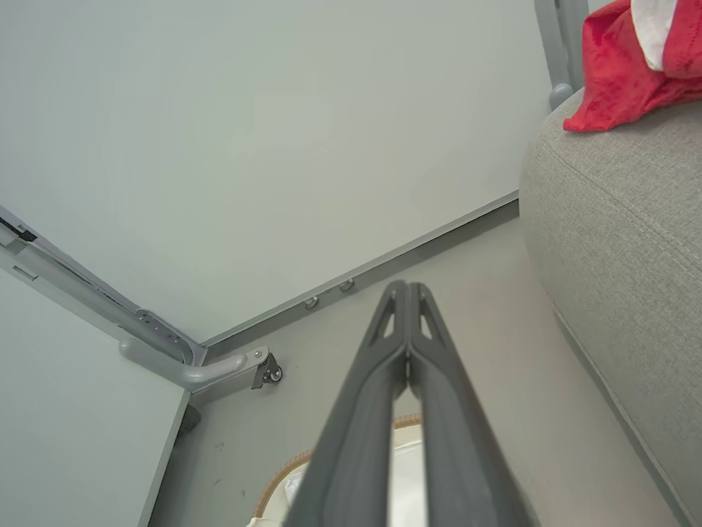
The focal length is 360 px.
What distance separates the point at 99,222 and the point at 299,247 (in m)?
0.376

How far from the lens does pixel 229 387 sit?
899 millimetres

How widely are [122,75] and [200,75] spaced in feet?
0.379

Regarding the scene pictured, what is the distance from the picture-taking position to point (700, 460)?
0.627 feet

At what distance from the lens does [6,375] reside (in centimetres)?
57.1

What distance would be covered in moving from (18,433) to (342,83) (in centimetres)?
71.7

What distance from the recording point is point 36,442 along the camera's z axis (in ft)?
1.855

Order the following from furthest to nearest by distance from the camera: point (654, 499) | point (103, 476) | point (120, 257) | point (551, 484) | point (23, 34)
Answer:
point (120, 257) > point (103, 476) > point (23, 34) > point (551, 484) > point (654, 499)

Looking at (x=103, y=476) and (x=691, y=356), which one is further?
(x=103, y=476)

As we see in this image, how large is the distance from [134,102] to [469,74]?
53.8cm

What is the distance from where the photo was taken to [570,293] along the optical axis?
322 millimetres

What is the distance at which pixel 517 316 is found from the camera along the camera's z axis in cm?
58.5

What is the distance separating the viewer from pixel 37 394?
1.950 ft

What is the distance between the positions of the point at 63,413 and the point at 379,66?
755 millimetres

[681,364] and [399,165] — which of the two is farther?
[399,165]

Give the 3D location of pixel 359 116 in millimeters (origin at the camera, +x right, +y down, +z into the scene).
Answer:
(15, -250, 610)

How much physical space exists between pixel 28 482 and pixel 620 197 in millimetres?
805

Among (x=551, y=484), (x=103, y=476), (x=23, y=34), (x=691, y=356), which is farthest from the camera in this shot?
(x=103, y=476)

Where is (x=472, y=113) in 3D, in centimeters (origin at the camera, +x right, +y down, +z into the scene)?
(21.3, -26.2, 60.3)

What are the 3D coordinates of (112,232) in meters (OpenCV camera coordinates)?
(-0.462, -0.061, 0.744)

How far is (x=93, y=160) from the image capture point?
2.143ft

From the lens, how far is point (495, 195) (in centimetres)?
70.0

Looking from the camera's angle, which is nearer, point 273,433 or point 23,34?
point 23,34
